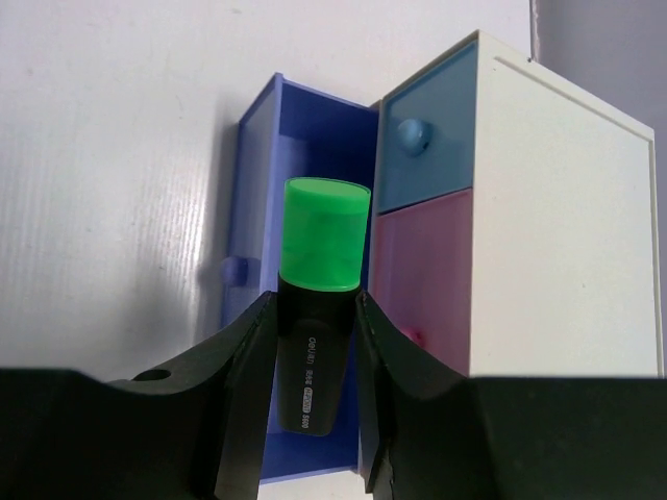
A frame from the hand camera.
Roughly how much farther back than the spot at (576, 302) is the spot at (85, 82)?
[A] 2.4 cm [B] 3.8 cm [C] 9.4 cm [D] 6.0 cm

[B]

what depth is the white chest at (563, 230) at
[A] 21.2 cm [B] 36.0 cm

[A]

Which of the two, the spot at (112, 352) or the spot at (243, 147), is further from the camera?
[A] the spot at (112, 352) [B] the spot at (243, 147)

[B]

